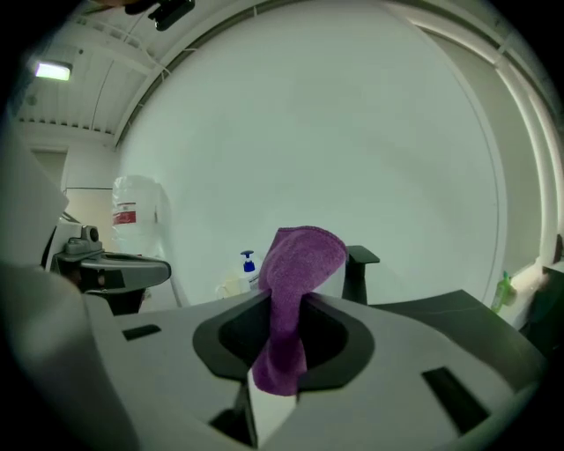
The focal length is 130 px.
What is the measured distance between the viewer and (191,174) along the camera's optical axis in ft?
1.643

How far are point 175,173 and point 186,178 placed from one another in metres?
0.116

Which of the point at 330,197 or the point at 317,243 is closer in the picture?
the point at 317,243

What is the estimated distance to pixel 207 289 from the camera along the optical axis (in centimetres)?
51.7

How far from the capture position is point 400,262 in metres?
0.285

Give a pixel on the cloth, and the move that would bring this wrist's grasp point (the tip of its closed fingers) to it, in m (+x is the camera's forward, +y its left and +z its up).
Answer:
(295,291), offset (-0.017, -0.016, 0.006)

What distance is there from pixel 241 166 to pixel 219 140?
176 millimetres

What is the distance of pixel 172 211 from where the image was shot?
0.567m

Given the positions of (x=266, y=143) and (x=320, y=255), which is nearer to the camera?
(x=320, y=255)

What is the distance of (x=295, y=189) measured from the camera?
364 millimetres

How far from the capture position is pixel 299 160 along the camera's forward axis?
0.354 m

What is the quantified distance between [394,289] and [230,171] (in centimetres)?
64.0

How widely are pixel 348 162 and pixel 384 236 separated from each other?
216 mm

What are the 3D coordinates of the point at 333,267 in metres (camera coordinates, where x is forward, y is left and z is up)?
(0.095, -0.038, -0.033)

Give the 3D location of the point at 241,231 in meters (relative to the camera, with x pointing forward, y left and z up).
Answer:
(0.431, 0.138, -0.022)

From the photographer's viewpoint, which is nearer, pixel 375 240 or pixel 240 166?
pixel 375 240

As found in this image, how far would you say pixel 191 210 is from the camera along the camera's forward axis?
1.673ft

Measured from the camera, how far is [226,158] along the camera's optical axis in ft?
1.424

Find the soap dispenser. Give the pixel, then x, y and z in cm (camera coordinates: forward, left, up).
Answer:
[248, 267], at (35.6, 9.9, -12.0)
